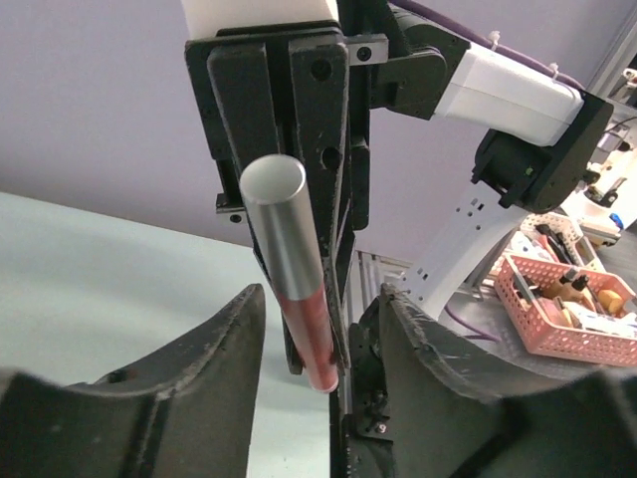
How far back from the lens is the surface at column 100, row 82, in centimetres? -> 69.2cm
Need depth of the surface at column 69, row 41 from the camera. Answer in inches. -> 25.9in
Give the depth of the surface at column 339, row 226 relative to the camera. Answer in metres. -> 0.199m
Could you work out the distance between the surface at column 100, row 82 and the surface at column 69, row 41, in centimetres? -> 6.8cm
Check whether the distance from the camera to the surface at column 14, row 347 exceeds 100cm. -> no
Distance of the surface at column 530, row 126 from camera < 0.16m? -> no
